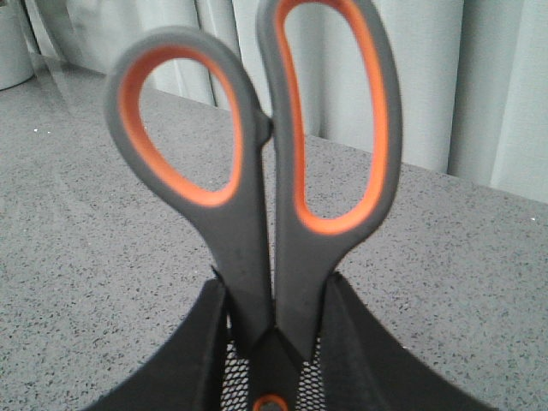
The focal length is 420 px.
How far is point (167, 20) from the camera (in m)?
0.592
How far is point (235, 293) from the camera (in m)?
0.116
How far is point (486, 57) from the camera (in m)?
0.371
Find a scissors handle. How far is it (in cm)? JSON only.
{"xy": [312, 243], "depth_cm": 10.9}
